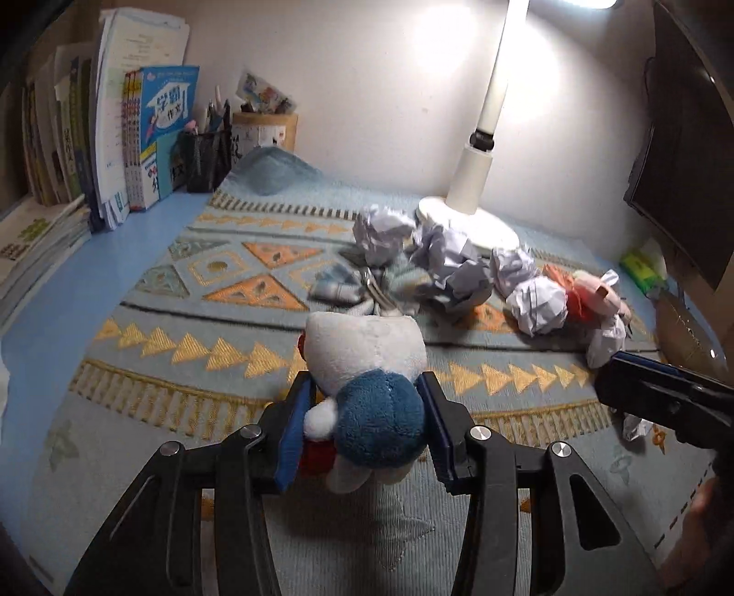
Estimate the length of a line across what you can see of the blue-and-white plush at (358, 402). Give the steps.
Actual size ≈ 3.4 cm
Endpoints: (321, 402), (422, 402)
Size in pixels = 422 - 321 = 101 px
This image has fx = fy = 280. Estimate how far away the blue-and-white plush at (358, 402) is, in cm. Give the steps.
Distance = focal length · actual size / size in pixels = 280 · 3.4 / 101 = 9.4 cm
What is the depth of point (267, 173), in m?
0.328
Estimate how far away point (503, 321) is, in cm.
23.2
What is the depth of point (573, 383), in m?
0.187
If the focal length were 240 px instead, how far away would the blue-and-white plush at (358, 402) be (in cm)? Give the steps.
Distance = focal length · actual size / size in pixels = 240 · 3.4 / 101 = 8.1 cm
